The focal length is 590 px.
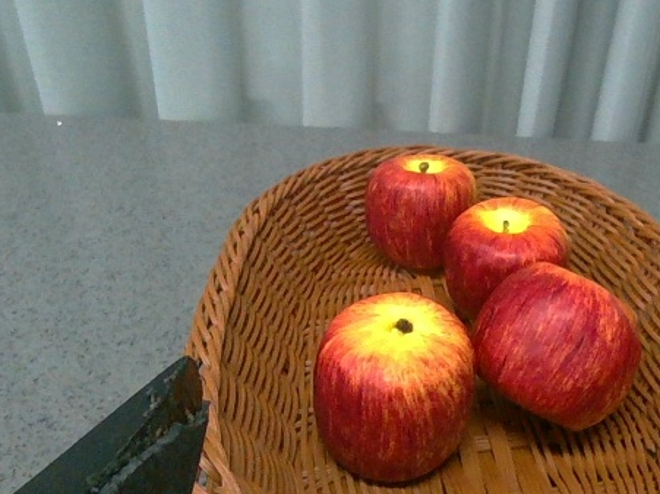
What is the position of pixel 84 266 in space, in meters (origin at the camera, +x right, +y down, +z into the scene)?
(-0.166, 0.013, 0.412)

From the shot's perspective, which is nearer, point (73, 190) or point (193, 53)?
point (73, 190)

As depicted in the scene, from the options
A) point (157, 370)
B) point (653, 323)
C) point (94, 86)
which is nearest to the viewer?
point (653, 323)

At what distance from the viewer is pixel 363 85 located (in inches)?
25.31

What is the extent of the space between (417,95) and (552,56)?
151 mm

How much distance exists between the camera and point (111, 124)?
67.8cm

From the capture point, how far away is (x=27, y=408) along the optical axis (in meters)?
0.298

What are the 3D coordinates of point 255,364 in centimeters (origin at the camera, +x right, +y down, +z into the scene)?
(-3.3, 5.3, 26.6)

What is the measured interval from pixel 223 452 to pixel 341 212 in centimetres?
22.9

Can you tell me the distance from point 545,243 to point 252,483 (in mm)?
179

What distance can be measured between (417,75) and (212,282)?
1.482ft

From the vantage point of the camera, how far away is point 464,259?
0.979ft

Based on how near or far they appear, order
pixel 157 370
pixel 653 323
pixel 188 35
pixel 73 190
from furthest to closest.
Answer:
1. pixel 188 35
2. pixel 73 190
3. pixel 157 370
4. pixel 653 323

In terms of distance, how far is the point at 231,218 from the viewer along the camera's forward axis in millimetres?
470

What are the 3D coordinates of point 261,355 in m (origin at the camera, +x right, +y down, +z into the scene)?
(-0.031, 0.050, 0.275)

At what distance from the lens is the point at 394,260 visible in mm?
365

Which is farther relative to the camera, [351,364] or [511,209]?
[511,209]

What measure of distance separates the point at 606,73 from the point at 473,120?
0.496ft

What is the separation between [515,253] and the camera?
11.15 inches

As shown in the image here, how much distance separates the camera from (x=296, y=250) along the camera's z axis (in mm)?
359

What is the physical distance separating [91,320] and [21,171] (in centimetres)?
27.0

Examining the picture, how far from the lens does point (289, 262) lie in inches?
13.73
